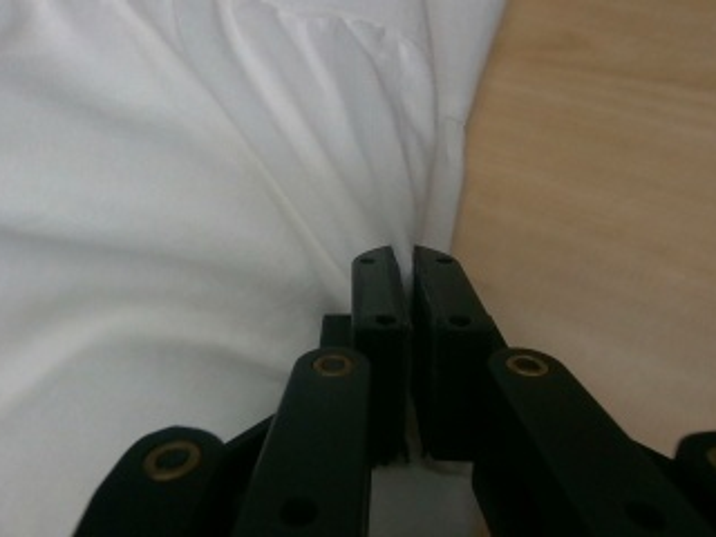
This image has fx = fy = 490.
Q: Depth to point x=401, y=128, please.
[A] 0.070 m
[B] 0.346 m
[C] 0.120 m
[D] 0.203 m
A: C
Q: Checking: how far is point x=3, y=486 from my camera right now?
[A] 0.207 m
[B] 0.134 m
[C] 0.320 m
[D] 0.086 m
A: D
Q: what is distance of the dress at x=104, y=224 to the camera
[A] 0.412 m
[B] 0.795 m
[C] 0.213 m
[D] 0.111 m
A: D
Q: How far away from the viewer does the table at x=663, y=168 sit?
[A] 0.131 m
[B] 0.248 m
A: A
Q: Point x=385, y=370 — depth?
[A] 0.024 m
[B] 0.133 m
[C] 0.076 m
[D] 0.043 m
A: C
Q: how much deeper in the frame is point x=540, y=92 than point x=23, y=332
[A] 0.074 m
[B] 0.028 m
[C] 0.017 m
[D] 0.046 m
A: D
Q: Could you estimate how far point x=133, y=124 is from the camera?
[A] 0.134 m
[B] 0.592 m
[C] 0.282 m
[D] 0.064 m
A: A
